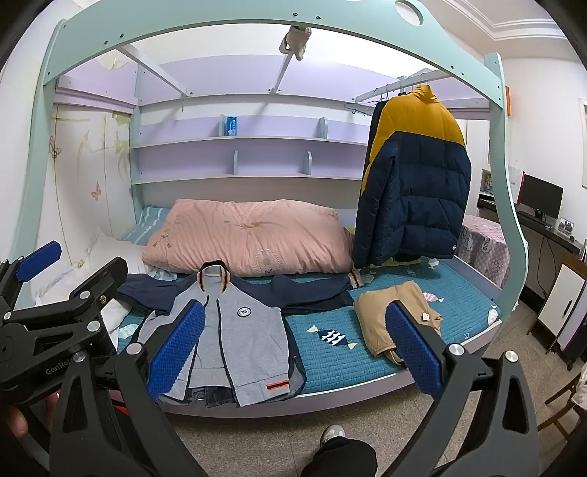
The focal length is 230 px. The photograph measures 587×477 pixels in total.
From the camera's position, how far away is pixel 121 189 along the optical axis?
3.592 ft

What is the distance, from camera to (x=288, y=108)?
1.325 m

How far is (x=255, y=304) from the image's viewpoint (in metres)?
0.807

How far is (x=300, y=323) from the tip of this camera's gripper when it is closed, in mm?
667

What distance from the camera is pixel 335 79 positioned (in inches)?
49.37

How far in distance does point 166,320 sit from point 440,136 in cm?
128.9

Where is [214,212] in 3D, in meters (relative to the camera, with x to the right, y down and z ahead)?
(-0.406, -0.138, 1.095)

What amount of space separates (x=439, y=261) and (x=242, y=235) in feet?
3.739

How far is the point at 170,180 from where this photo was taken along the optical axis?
123.3cm

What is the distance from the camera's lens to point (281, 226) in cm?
100.2

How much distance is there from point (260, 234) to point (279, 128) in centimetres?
79.1

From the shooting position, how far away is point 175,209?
113.9 centimetres

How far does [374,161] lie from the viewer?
74.3 cm

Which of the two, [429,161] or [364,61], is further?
[364,61]

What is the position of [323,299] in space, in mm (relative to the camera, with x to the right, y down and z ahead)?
(114, 234, 858)

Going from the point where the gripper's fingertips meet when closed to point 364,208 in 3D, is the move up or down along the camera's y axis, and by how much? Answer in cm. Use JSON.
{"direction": "up", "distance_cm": 15.2}

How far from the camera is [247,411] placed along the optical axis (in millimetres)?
504

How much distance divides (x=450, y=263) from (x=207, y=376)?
130.8 cm

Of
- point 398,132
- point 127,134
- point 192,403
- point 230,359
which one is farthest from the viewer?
point 127,134

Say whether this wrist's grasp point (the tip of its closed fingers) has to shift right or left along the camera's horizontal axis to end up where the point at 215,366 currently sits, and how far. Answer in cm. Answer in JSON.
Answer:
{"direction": "left", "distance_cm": 22.1}

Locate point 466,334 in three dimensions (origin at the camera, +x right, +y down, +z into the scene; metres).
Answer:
(0.656, 0.364, 0.618)

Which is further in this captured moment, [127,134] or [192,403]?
[127,134]

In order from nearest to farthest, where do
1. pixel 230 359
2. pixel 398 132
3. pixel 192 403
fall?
pixel 192 403
pixel 230 359
pixel 398 132

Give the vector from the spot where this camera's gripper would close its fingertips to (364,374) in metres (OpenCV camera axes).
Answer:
(0.199, 0.348, 0.409)

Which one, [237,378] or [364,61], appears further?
[364,61]

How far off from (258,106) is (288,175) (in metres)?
0.528

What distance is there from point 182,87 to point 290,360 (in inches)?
58.20
